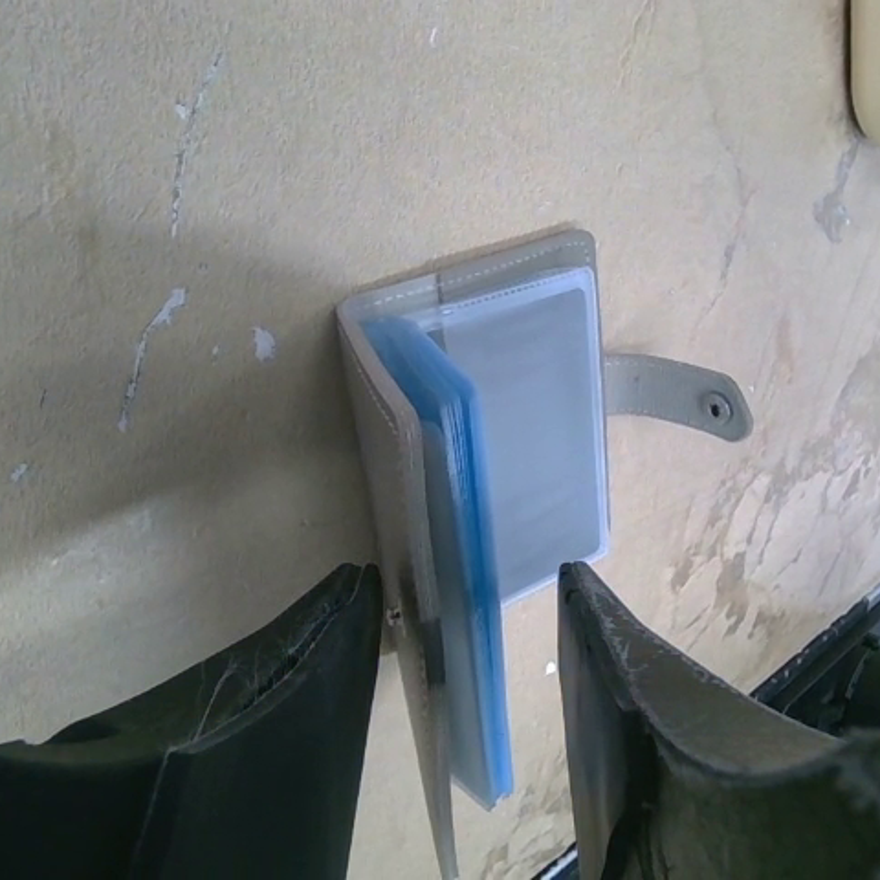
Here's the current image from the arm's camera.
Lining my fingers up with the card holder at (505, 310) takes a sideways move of 7 mm to the right.
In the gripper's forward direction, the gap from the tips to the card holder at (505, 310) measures 81 mm.
